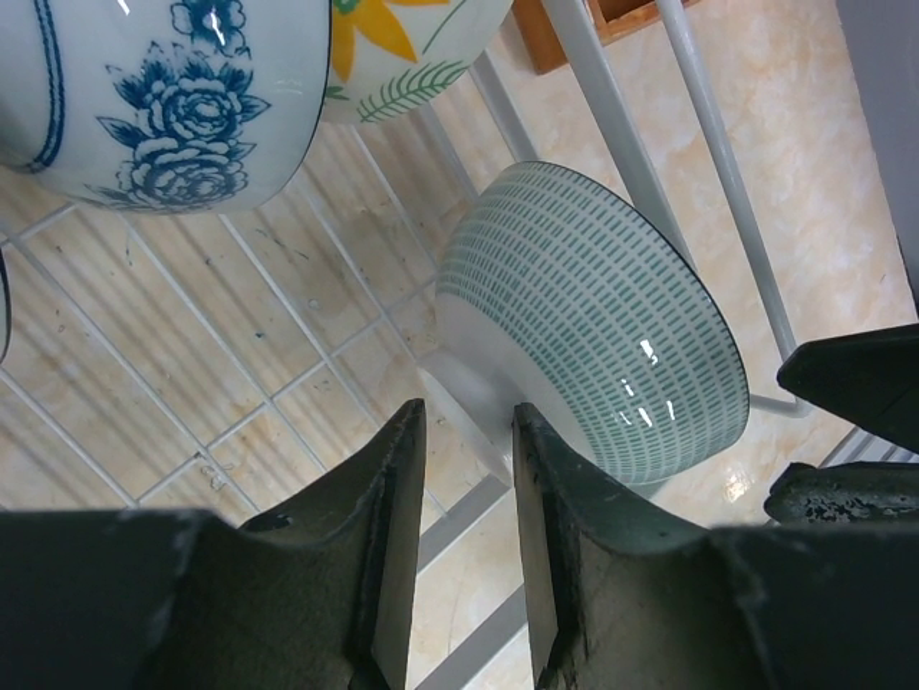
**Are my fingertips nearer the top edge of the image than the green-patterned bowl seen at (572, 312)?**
no

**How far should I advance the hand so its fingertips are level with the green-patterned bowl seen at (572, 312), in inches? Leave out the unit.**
0.6

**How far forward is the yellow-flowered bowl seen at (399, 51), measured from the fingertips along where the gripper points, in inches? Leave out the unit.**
2.6

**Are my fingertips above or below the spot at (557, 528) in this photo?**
above

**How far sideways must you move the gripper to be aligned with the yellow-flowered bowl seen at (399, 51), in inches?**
0.7 left

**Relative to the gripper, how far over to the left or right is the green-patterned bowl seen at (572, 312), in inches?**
1.0 right

